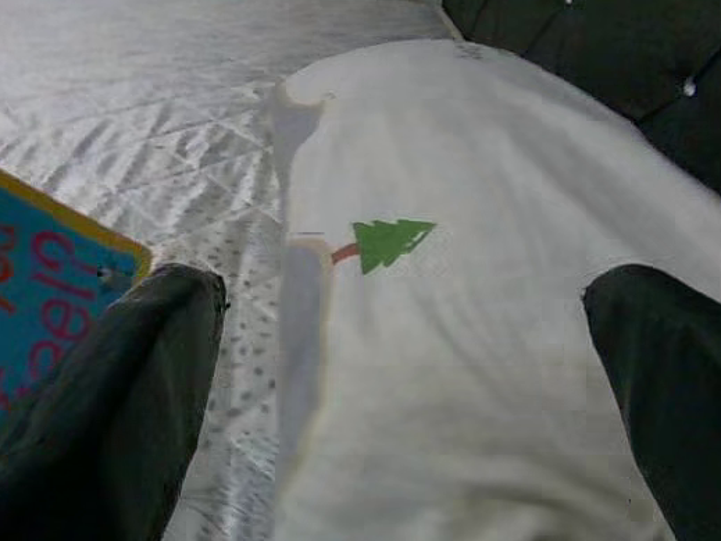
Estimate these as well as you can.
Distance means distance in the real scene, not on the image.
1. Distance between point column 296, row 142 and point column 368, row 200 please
Best guess: 15.1 centimetres.
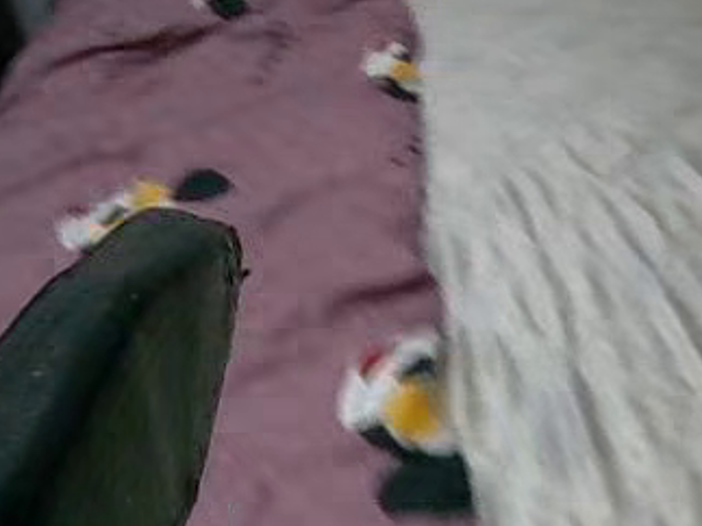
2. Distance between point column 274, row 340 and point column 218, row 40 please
Best guess: 53.8 centimetres.
